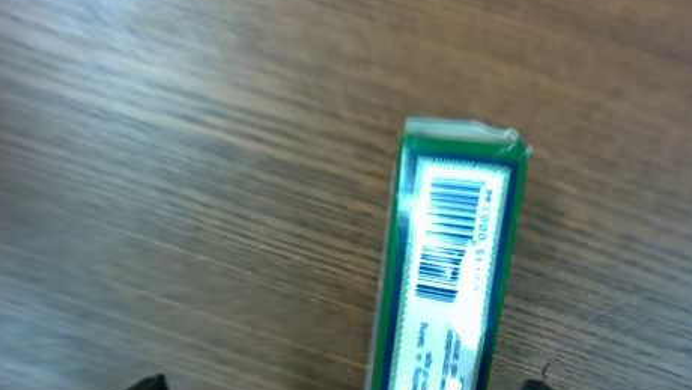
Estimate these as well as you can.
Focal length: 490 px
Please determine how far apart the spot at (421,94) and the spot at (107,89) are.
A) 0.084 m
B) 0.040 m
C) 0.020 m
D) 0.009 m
A)
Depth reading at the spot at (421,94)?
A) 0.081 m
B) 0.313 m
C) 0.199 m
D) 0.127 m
D)
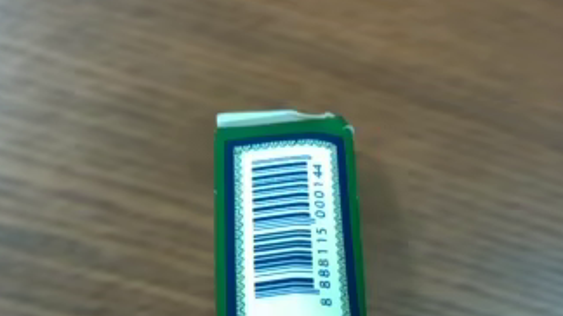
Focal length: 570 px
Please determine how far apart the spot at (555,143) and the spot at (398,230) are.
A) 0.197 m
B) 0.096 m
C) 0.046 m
C)
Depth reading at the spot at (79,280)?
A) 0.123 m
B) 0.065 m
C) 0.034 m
A)
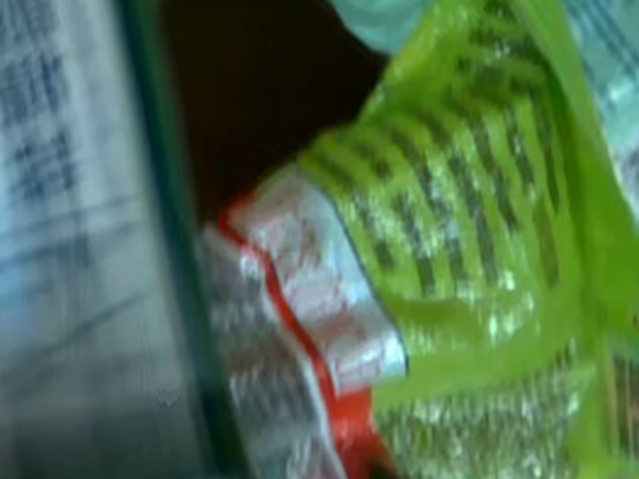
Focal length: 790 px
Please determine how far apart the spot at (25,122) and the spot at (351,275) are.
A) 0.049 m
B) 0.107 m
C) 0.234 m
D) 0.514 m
A)
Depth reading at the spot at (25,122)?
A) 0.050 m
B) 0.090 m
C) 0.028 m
B)
